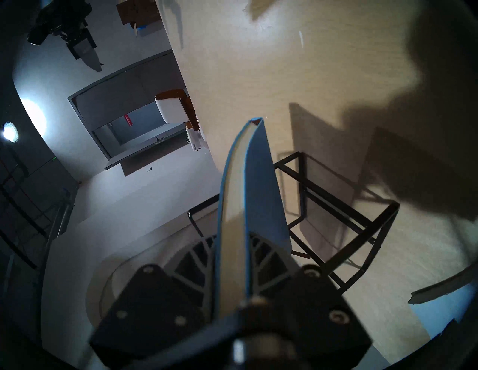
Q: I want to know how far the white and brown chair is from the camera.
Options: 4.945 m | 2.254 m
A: 2.254 m
